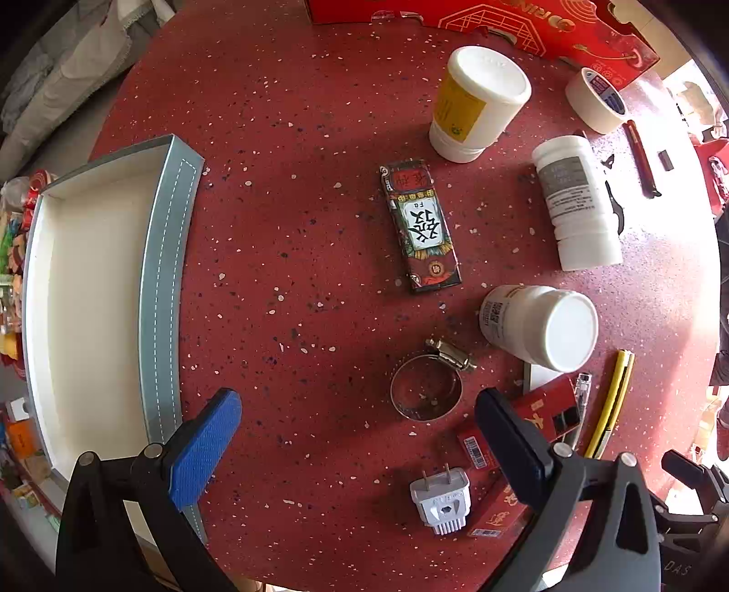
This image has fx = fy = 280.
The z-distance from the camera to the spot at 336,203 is 16.7 cm.
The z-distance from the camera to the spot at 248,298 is 17.3 cm.
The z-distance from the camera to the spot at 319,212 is 16.8 cm.
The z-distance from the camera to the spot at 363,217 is 16.6 cm.
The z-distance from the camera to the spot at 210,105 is 16.4 cm.
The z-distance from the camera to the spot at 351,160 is 16.4 cm.
